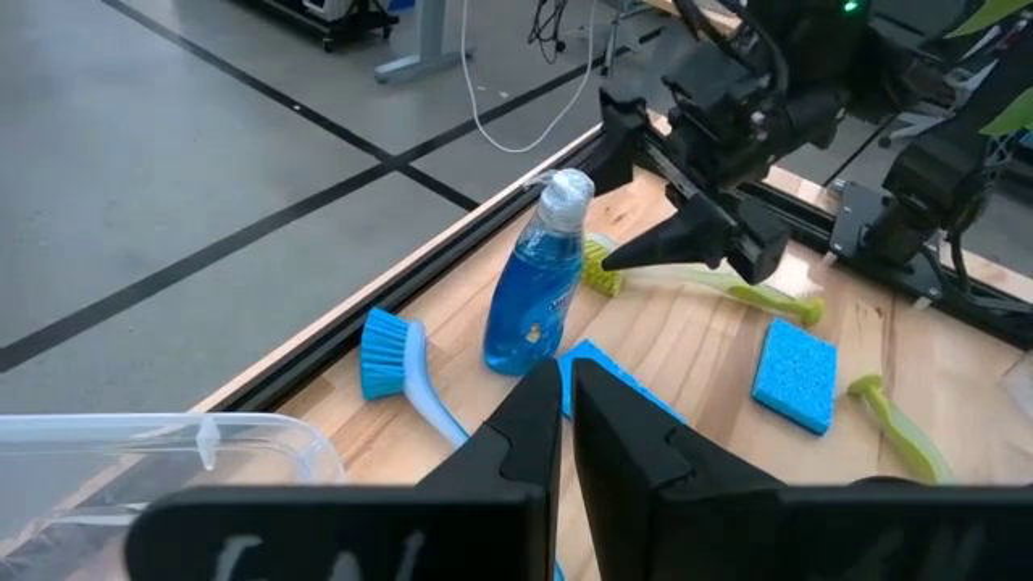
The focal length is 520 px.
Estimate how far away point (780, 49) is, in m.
0.31
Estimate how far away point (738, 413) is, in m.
0.43
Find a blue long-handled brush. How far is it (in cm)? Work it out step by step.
Pixel: (393, 349)
Opposite edges: (364, 398), (429, 372)
Size in pixels = sqrt((429 - 364)**2 + (398 - 372)**2) = 70 px
Real size ~ 4.7 cm
Depth = focal length * real size / size in pixels = 520 * 4.7 / 70 = 34.9 cm
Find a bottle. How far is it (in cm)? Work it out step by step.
Pixel: (539, 276)
Opposite edges: (508, 262), (574, 282)
Size in pixels = sqrt((574 - 508)**2 + (282 - 262)**2) = 69 px
Real size ~ 4.9 cm
Depth = focal length * real size / size in pixels = 520 * 4.9 / 69 = 36.9 cm
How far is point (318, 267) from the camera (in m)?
1.62
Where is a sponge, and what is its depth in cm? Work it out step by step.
Pixel: (794, 381)
Opposite edges: (761, 358), (834, 393)
Size in pixels = sqrt((834 - 761)**2 + (393 - 358)**2) = 81 px
Real size ~ 6.6 cm
Depth = focal length * real size / size in pixels = 520 * 6.6 / 81 = 42.4 cm
